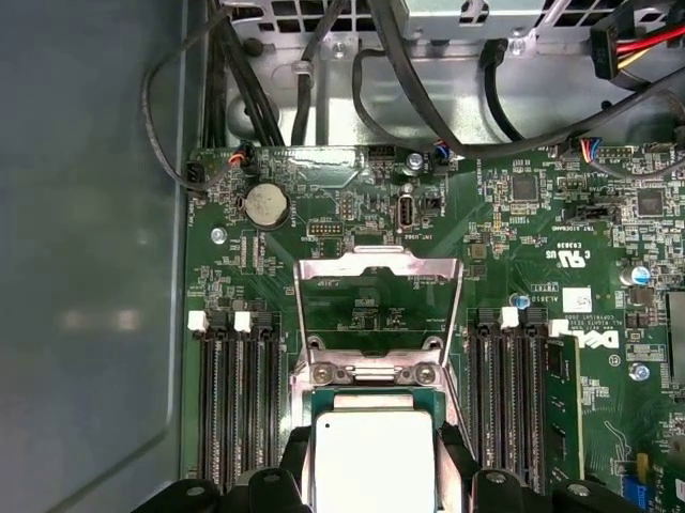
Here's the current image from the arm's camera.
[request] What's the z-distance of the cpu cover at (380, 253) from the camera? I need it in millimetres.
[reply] Around 150 millimetres
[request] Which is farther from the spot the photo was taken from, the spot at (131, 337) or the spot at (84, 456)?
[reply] The spot at (131, 337)
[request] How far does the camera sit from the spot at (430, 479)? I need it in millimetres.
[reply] Around 145 millimetres
